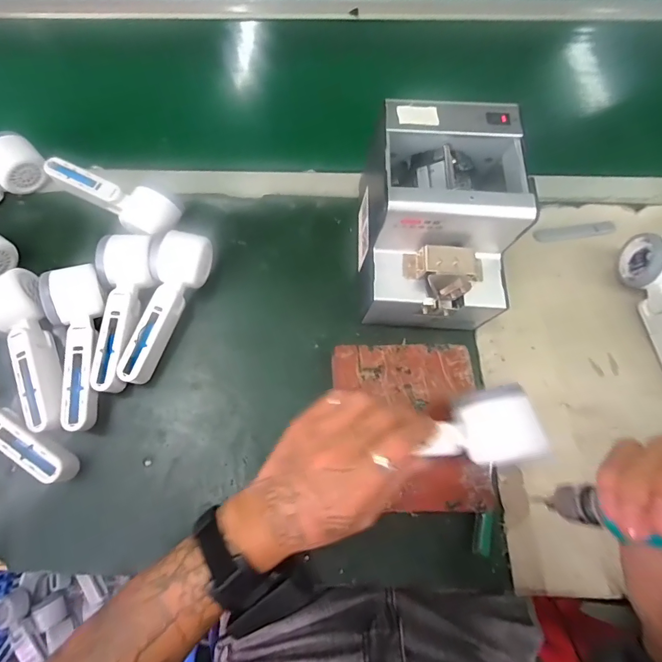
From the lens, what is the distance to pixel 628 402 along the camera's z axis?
45.8cm

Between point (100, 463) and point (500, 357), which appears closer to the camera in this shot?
point (100, 463)

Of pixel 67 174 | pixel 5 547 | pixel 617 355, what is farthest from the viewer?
pixel 617 355

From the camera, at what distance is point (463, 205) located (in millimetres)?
343

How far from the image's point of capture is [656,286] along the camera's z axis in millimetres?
470

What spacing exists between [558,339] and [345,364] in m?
0.238

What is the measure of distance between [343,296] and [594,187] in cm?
33.9

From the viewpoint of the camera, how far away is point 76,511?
1.225 ft

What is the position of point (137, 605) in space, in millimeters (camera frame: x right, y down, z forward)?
(-144, 198, 305)

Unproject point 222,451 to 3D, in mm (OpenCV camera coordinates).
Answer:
(-110, 115, 404)

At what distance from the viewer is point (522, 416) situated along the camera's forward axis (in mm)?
348

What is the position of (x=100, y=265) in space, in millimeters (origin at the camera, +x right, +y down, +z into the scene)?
(-241, -69, 392)

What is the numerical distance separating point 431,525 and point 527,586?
0.291 ft

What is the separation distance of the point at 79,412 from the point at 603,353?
20.86 inches

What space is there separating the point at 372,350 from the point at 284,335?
97 mm

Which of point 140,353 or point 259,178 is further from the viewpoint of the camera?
point 259,178

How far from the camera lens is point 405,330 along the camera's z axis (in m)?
0.454

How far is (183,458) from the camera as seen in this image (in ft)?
1.316

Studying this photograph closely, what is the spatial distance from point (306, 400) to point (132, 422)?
0.178 m

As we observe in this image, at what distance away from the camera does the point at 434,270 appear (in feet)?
1.214

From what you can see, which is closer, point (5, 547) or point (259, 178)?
point (5, 547)

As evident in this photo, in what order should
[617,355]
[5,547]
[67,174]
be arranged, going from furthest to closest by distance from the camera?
[617,355]
[67,174]
[5,547]

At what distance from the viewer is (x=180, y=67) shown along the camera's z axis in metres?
0.865
